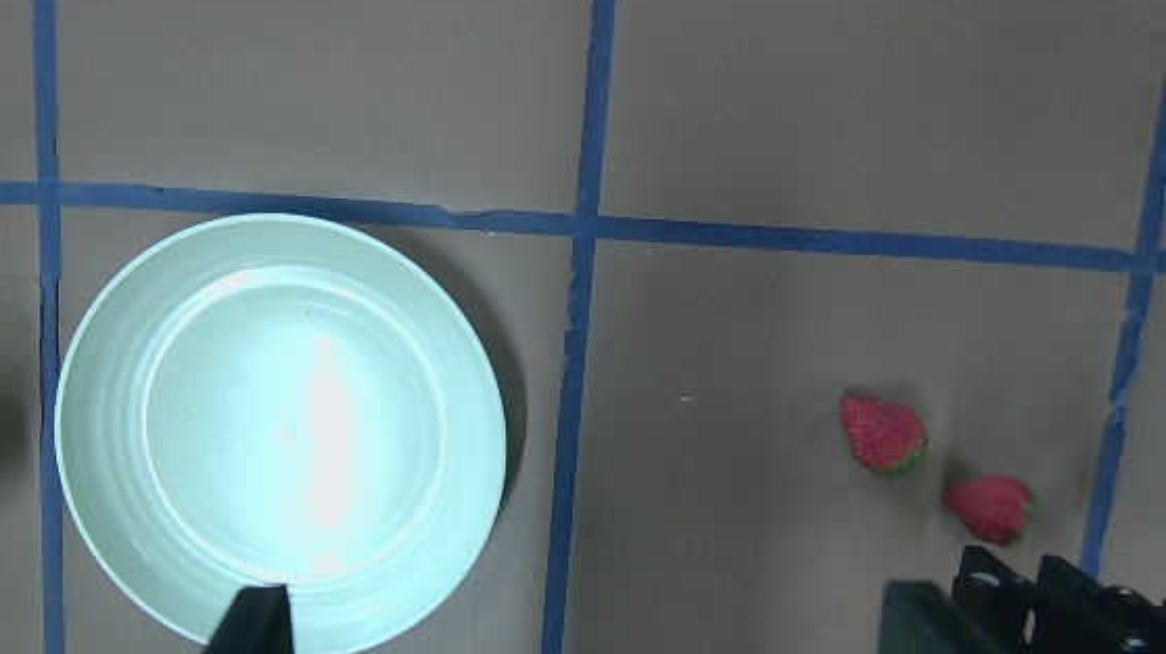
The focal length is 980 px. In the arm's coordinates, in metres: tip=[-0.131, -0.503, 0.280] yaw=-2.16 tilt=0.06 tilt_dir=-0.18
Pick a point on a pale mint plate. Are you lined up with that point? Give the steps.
Pale mint plate: at (281, 404)
Spot straight below the gripper: (570, 363)
Gap right in the image ≈ -0.129 m
Gap up in the image ≈ -0.016 m
Image right, in the arm's axes = (cos(yaw), sin(yaw)) = (cos(-2.16), sin(-2.16)) = (-0.556, -0.831)
Image up, in the arm's axes = (-sin(yaw), cos(yaw)) = (0.831, -0.556)
Move = gap right × image right + gap up × image up = -0.129 × (-0.556, -0.831) + (-0.016) × (0.831, -0.556) = (0.058, 0.116) m
Goal = tip + move = (-0.131, -0.503) + (0.058, 0.116) = (-0.073, -0.387) m
Distance to move = √(0.058² + 0.116²) = 0.130 m
Lined up (within 0.02 m)? 0.130 ≥ 0.02, so no
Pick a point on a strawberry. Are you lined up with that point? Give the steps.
Strawberry: at (884, 433)
Spot straight below the gripper: (570, 363)
Gap right in the image ≈ 0.131 m
Gap up in the image ≈ -0.027 m
Image right, in the arm's axes = (cos(yaw), sin(yaw)) = (cos(-2.16), sin(-2.16)) = (-0.556, -0.831)
Image up, in the arm's axes = (-sin(yaw), cos(yaw)) = (0.831, -0.556)
Move = gap right × image right + gap up × image up = 0.131 × (-0.556, -0.831) + (-0.027) × (0.831, -0.556) = (-0.095, -0.094) m
Goal = tip + move = (-0.131, -0.503) + (-0.095, -0.094) = (-0.226, -0.597) m
Distance to move = √((-0.095)² + (-0.094)²) = 0.134 m
Lined up (within 0.02 m)? 0.134 ≥ 0.02, so no
